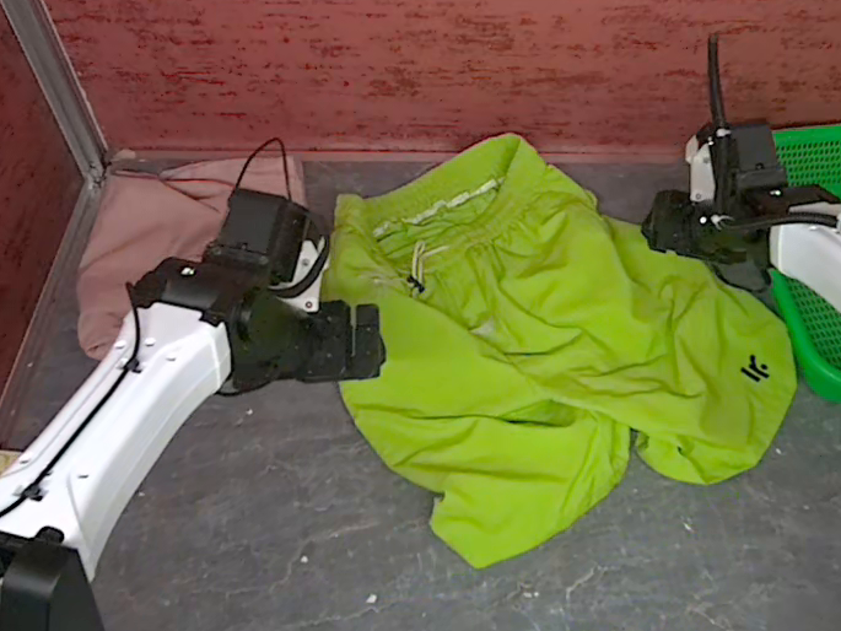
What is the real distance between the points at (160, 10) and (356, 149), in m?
0.319
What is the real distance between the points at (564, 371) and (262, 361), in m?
0.385
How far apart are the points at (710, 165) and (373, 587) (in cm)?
53.0
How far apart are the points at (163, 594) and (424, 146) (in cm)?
66.6
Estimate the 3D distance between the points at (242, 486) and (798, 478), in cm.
58.8
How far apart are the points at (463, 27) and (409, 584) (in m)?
0.641
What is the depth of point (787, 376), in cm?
101.9
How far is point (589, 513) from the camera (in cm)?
91.5
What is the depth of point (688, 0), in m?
1.066
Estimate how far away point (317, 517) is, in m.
0.913
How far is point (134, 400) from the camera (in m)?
0.516
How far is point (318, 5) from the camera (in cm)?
107.4
